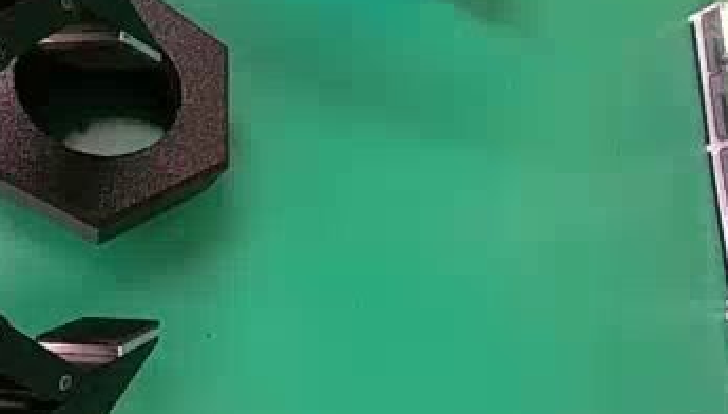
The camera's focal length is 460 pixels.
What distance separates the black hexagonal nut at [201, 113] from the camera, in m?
0.171 meters
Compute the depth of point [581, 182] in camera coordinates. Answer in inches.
14.0 inches
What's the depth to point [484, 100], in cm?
31.7 centimeters
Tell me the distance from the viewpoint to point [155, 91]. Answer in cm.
20.2 centimeters
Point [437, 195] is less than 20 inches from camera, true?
yep
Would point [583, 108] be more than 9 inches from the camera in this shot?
yep
